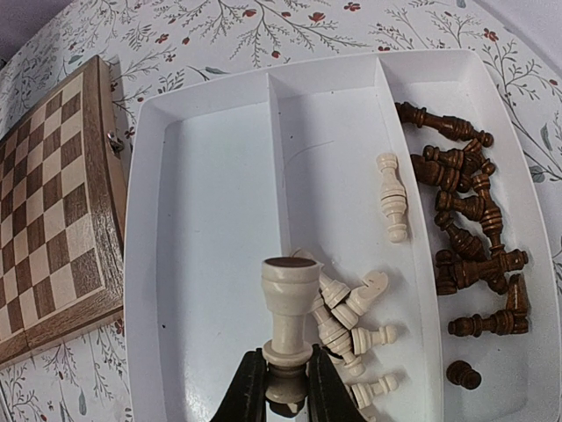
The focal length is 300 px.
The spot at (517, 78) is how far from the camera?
Approx. 0.197 m.
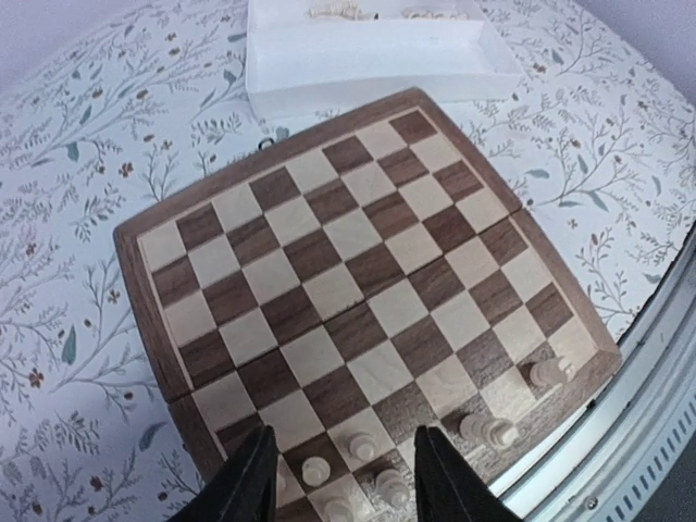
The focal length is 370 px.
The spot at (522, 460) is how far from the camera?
Approx. 0.212 m.
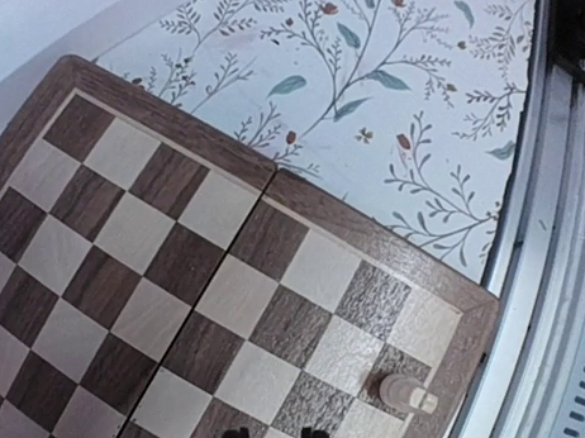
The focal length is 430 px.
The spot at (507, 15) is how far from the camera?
Approx. 0.306 m.
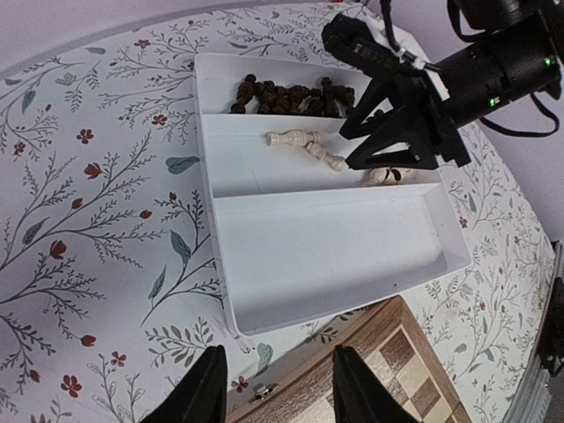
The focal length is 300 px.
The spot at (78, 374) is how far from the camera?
Approx. 0.162 m.
